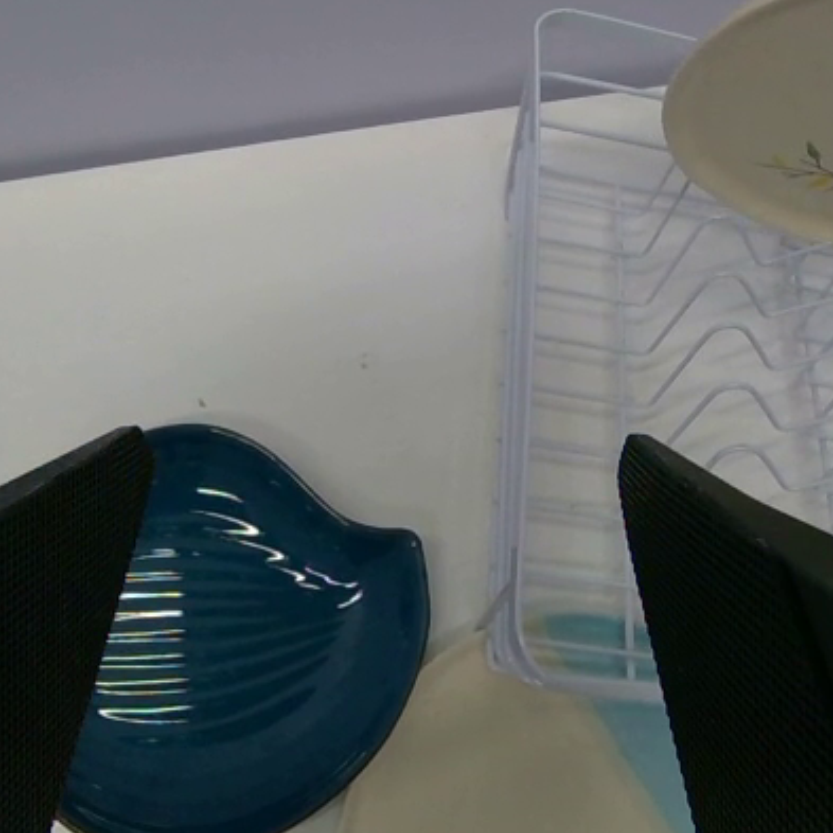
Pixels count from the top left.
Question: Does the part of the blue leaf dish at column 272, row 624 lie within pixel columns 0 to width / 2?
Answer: Yes

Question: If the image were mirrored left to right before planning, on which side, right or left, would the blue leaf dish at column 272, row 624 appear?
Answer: Right

